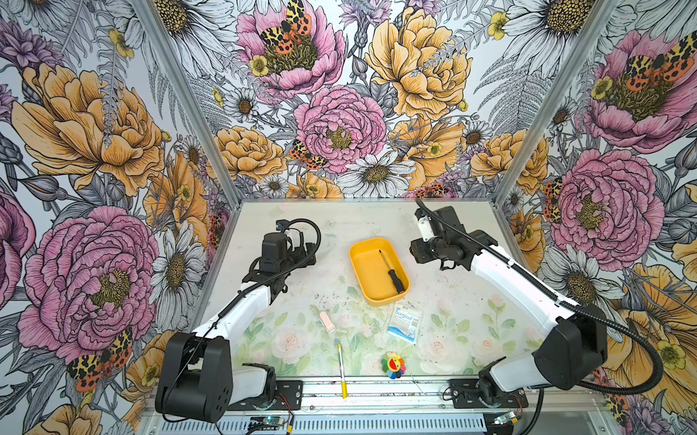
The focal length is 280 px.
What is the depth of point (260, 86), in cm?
90.1
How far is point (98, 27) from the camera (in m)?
0.606
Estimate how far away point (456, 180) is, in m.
1.213
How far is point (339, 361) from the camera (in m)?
0.808
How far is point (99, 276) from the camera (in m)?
0.608
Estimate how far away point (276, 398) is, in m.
0.744
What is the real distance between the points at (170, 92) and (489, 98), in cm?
102.4
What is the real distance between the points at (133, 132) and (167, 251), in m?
0.338
